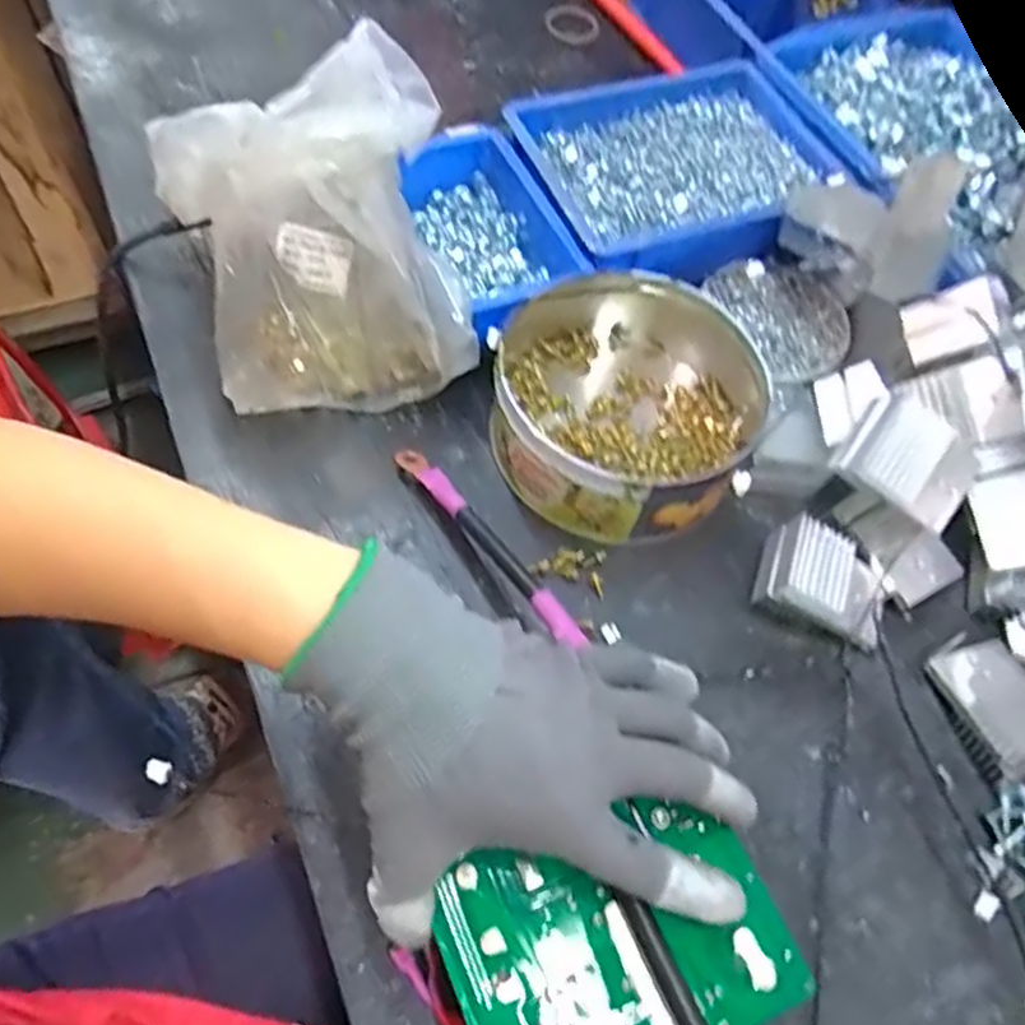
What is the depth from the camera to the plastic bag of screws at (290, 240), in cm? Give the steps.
Opposite edges: (325, 54), (438, 393)
Physical size across the line of sight: about 18.9 cm
Size in pixels = sqrt((438 - 325)^2 + (393 - 54)^2) = 357 px
Focal length: about 780 px
Depth = focal length * physical size / size in pixels = 780 * 18.9 / 357 = 41.3 cm
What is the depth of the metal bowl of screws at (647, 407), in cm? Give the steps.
Opposite edges: (492, 407), (770, 407)
Physical size across the line of sight: about 16.0 cm
Size in pixels = 770 - 492 = 278 px
Depth = focal length * physical size / size in pixels = 780 * 16.0 / 278 = 44.9 cm
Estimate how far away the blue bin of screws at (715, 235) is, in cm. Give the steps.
Opposite edges: (554, 204), (833, 154)
Physical size across the line of sight: about 19.4 cm
Size in pixels = sqrt((833 - 554)^2 + (204 - 154)^2) = 283 px
Depth = focal length * physical size / size in pixels = 780 * 19.4 / 283 = 53.5 cm
